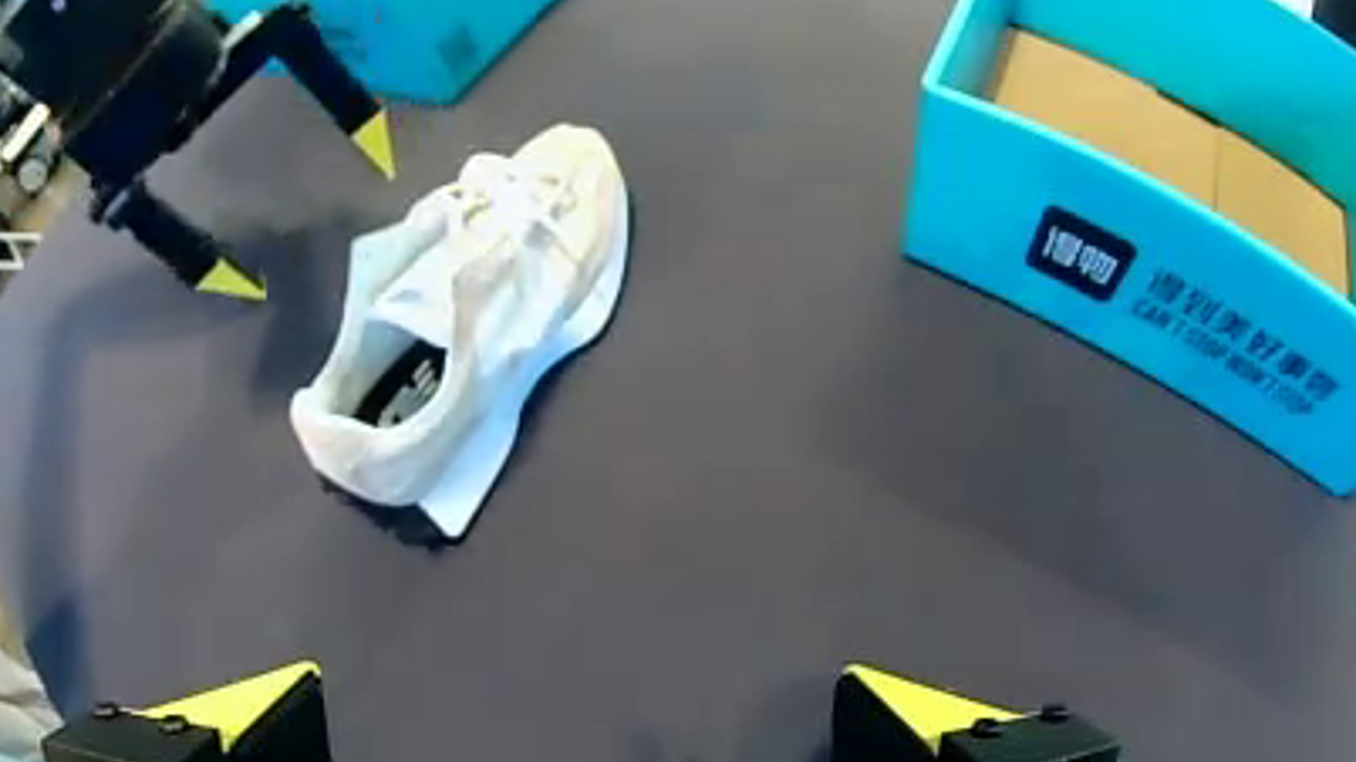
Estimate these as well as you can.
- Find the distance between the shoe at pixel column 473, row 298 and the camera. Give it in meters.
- 0.361 m
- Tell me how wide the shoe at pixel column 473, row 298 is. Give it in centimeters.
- 14.0 cm
